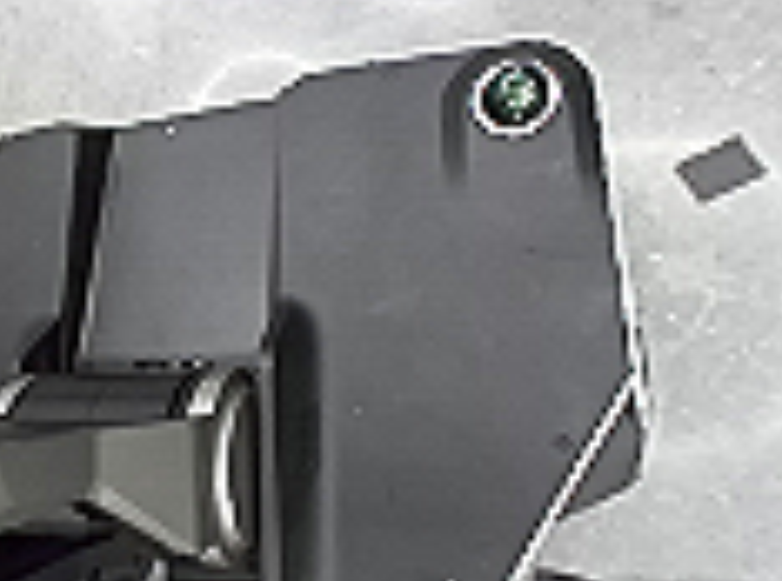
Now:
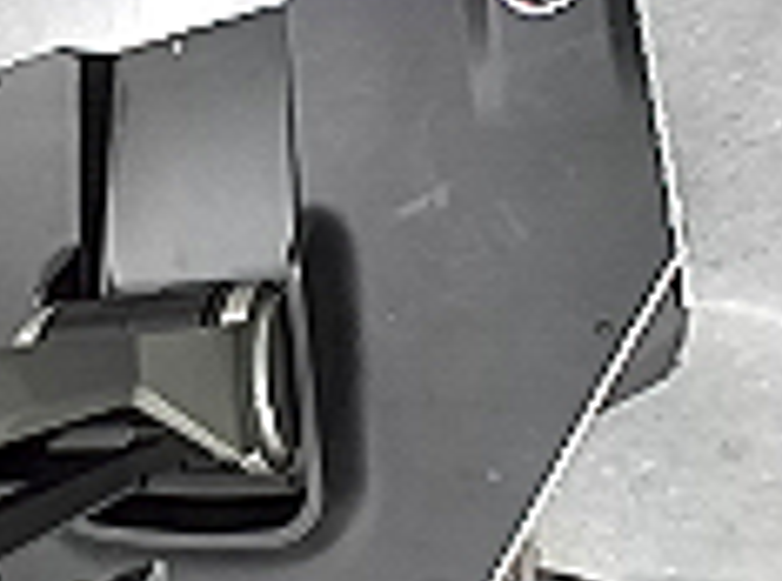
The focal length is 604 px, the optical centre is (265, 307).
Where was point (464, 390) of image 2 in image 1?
[424, 493]
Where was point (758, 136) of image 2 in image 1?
[723, 248]
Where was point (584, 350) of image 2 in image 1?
[543, 461]
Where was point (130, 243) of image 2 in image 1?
[111, 316]
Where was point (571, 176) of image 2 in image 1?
[535, 291]
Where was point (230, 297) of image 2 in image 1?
[197, 390]
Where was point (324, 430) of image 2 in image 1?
[284, 524]
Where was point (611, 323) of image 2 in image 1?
[570, 437]
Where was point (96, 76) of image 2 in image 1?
[94, 149]
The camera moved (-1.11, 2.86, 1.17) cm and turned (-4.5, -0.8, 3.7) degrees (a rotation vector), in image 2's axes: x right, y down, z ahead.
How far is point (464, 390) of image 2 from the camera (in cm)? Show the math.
Same point in image 1: (424, 493)
Lens distortion: small
Without the rotation = (424, 493) rotated by (4.5, 0.8, -3.7) degrees = (440, 432)
Disparity in y = 432 − 390 = 42 px
Pixels from centre = 432 − 307 = 125 px
Depth = (focal length × move down − pixels from centre × move ahead) / disparity = (604 × 2.86 − 125 × 1.17) / 42 = (1727.44 − 146.25) / 42 = 1581.19 / 42 = 37.6 cm
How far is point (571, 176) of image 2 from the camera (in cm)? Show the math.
Same point in image 1: (535, 291)
Lens distortion: small
Without the rotation = (535, 291) rotated by (4.5, 0.8, -3.7) degrees = (544, 225)
Disparity in y = 225 − 176 = 49 px
Pixels from centre = 225 − 307 = -82 px
Depth = (focal length × move down − pixels from centre × move ahead) / disparity = (604 × 2.86 − (-82) × 1.17) / 49 = (1727.44 − (-95.94)) / 49 = 1823.38 / 49 = 37.2 cm
